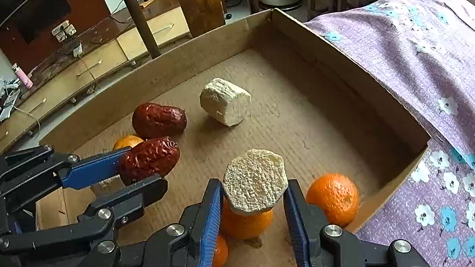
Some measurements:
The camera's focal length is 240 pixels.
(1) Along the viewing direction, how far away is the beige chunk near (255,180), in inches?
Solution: 4.3 inches
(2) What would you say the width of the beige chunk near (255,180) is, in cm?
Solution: 3.0 centimetres
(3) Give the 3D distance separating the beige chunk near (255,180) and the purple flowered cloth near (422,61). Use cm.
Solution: 26.4 centimetres
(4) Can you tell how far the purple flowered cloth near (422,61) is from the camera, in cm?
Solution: 22.7 centimetres
